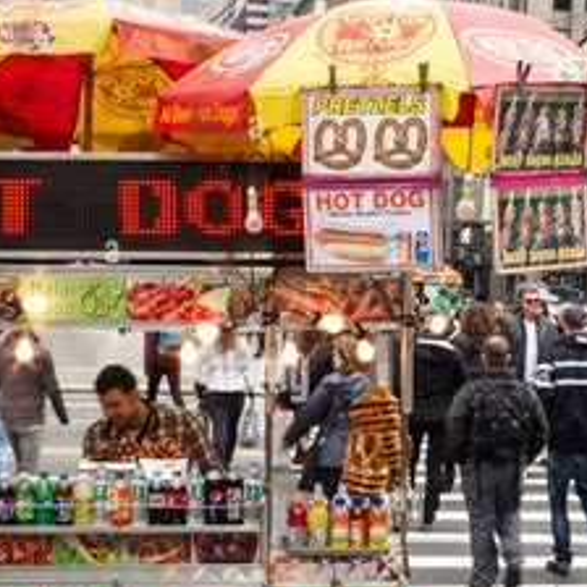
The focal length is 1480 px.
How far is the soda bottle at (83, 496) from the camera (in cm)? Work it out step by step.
Edge pixels: (83, 473), (83, 525)
Physical size ≈ 22.4 cm
Size in the image = 525 - 473 = 52 px
Depth = focal length * physical size / size in the image = 1480 * 22.4 / 52 = 637.5 cm
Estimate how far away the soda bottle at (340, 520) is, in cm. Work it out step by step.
Edge pixels: (340, 492), (339, 549)
Physical size ≈ 25.8 cm
Size in the image = sqrt((340 - 339)^2 + (549 - 492)^2) = 57 px
Depth = focal length * physical size / size in the image = 1480 * 25.8 / 57 = 669.9 cm
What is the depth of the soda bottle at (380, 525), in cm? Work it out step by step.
Edge pixels: (381, 496), (378, 549)
Physical size ≈ 24.0 cm
Size in the image = sqrt((381 - 378)^2 + (549 - 496)^2) = 53 px
Depth = focal length * physical size / size in the image = 1480 * 24.0 / 53 = 670.2 cm
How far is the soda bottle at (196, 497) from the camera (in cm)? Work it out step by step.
Edge pixels: (196, 462), (194, 525)
Physical size ≈ 26.9 cm
Size in the image = sqrt((196 - 194)^2 + (525 - 462)^2) = 63 px
Depth = focal length * physical size / size in the image = 1480 * 26.9 / 63 = 631.9 cm
